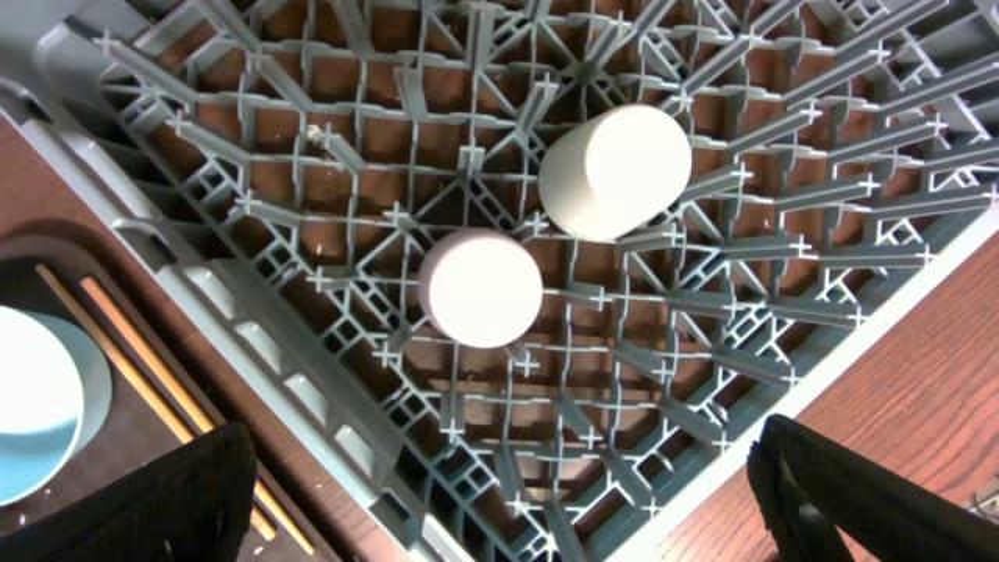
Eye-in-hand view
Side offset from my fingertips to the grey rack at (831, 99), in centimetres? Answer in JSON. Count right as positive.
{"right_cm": 23.8}
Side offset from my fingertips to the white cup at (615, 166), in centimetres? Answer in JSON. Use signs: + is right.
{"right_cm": 6.0}
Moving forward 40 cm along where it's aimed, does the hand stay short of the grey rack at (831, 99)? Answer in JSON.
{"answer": false}
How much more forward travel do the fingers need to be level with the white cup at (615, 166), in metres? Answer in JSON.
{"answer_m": 0.187}
